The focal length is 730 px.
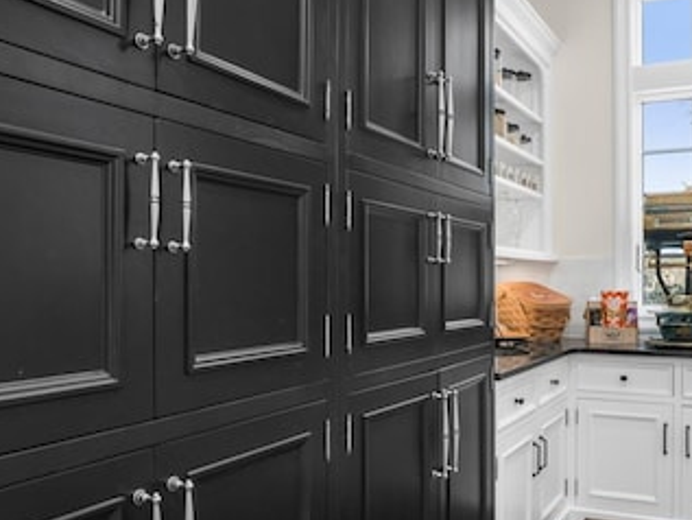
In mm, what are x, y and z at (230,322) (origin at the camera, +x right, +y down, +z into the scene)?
(-189, 108, 1302)

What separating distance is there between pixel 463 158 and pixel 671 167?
2.17 meters

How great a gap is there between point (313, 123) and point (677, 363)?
7.87ft

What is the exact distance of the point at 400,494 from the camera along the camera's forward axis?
5.92 feet

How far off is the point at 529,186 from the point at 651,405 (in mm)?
1352

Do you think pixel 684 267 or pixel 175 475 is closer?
pixel 175 475

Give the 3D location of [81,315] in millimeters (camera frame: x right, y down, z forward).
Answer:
(-344, 77, 1059)

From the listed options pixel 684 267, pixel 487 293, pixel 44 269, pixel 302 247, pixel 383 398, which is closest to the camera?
pixel 44 269

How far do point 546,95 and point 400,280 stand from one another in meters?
2.65

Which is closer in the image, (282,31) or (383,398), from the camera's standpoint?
(282,31)

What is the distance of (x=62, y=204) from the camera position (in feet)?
3.41

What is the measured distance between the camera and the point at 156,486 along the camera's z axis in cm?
115

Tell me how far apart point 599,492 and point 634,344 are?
75 cm

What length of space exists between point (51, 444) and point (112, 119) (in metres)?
0.44

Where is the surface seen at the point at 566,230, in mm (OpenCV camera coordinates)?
(1272, -173, 4083)

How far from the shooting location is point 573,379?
3397mm

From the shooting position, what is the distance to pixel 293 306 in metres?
1.45

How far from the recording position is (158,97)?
3.84 ft

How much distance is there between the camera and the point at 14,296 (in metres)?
0.98

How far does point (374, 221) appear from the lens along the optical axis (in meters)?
1.72

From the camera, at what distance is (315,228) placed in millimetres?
1515

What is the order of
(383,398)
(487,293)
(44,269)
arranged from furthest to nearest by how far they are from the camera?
(487,293)
(383,398)
(44,269)

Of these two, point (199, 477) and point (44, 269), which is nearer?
point (44, 269)
